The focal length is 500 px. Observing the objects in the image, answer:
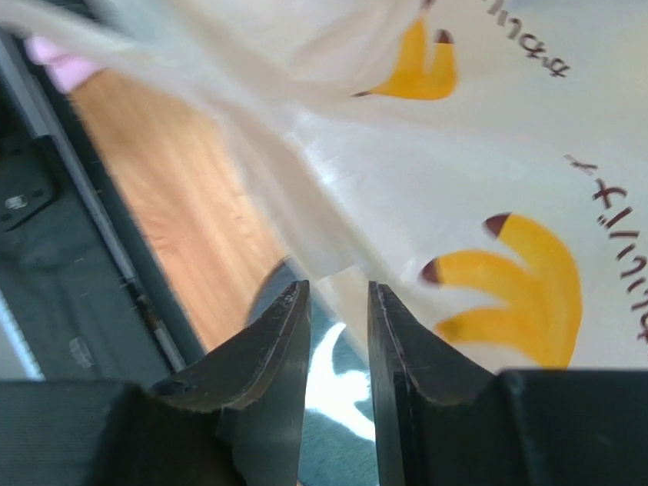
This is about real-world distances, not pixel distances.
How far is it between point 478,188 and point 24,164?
0.41 m

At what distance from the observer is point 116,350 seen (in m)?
0.42

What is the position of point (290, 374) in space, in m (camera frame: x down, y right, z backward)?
(0.025, -0.006, -0.095)

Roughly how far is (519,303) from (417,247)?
0.04m

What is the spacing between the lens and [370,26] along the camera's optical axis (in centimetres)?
19.6

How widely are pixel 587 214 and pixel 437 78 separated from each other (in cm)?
7.5

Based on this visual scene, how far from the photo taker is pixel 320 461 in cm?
37.2

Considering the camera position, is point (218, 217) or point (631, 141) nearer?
point (631, 141)

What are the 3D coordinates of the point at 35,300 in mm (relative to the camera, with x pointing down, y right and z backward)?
(50, -251, -439)

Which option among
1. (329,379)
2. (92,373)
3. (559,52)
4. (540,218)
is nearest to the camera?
(540,218)

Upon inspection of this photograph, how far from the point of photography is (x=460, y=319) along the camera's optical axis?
0.511 feet

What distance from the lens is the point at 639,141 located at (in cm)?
17.5

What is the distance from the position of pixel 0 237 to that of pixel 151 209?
153mm

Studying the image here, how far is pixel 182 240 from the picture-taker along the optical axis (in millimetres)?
399

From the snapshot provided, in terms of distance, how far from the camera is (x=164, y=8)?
0.13 metres

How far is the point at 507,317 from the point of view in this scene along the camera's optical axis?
0.16 m

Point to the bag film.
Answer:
(593, 157)
